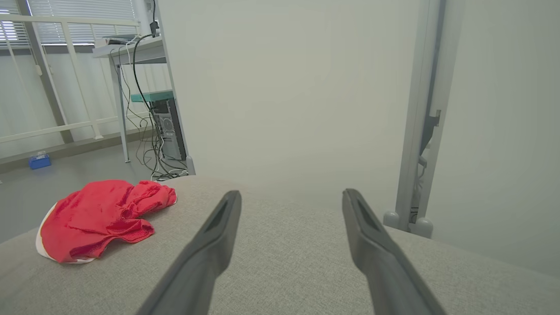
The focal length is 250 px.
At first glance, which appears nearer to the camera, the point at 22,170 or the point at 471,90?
the point at 471,90

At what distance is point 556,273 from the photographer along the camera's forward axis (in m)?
0.421

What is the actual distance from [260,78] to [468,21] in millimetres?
510

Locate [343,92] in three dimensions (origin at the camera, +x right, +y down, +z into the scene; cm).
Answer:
(15.2, -15.6, 61.1)

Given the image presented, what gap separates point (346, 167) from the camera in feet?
2.162

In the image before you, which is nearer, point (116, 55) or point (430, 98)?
point (430, 98)

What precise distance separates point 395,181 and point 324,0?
1.459ft

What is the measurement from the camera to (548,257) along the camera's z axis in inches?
16.79

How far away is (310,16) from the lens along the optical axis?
61.2 centimetres

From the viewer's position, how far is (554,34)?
364 millimetres

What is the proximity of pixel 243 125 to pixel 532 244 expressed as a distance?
800 millimetres

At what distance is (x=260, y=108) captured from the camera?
802 millimetres

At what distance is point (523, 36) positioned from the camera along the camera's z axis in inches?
15.37

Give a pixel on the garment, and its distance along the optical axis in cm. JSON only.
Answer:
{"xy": [100, 216], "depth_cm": 38.8}

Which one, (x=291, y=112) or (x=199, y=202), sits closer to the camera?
(x=199, y=202)

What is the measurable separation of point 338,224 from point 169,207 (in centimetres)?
28.7

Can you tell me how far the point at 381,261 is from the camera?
69 millimetres

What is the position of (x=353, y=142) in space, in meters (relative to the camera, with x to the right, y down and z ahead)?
(0.183, -0.038, 0.629)
